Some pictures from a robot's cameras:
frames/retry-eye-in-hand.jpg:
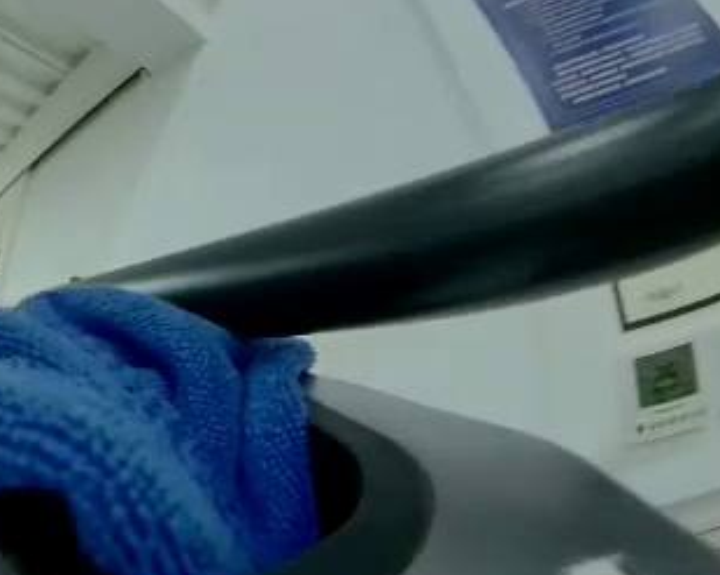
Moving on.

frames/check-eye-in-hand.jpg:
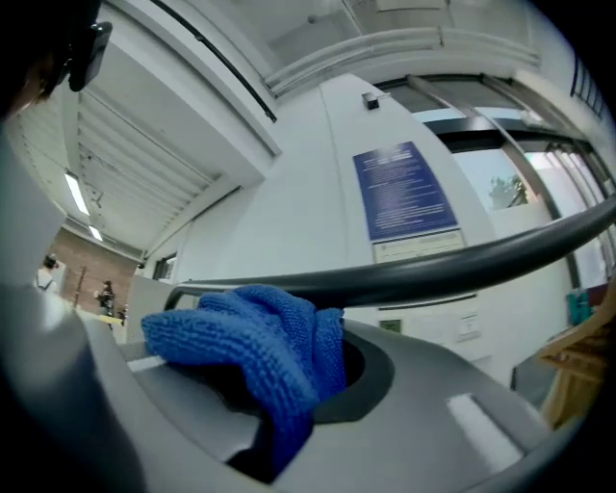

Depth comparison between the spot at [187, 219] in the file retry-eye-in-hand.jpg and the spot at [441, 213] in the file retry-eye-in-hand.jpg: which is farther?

the spot at [187, 219] in the file retry-eye-in-hand.jpg

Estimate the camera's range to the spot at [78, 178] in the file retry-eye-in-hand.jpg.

89.2cm

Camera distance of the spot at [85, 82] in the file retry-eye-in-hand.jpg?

86.2cm

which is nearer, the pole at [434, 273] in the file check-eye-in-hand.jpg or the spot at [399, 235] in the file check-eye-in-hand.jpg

the pole at [434, 273] in the file check-eye-in-hand.jpg

